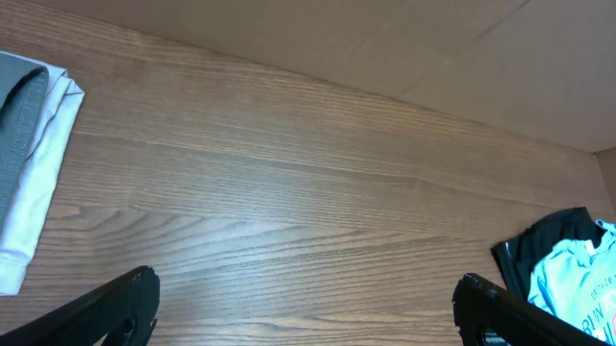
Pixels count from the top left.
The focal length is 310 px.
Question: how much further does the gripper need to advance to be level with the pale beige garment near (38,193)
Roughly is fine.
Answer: 8in

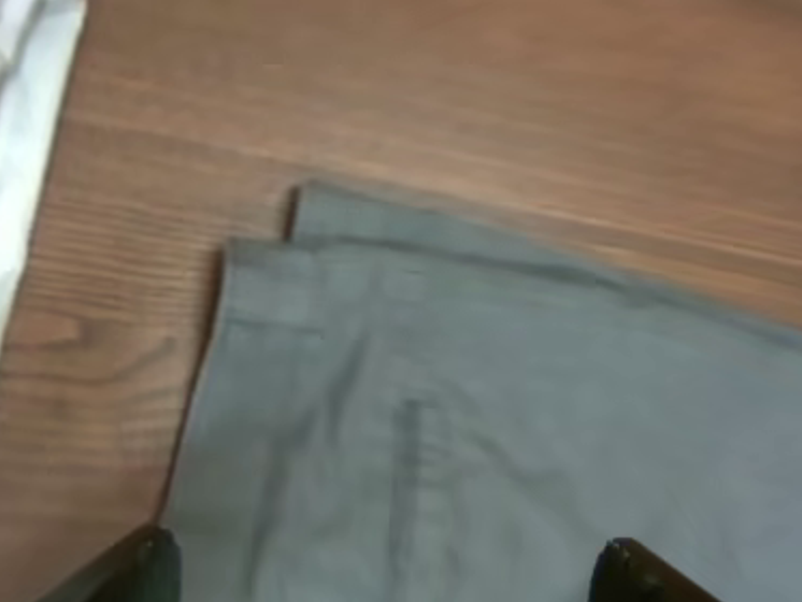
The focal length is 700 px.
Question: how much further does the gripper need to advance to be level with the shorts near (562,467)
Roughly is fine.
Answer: 8in

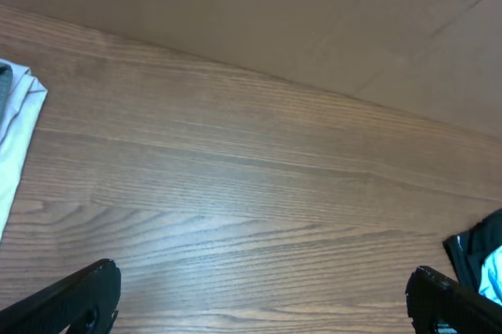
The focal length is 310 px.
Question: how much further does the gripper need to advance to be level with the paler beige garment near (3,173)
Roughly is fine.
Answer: 9in

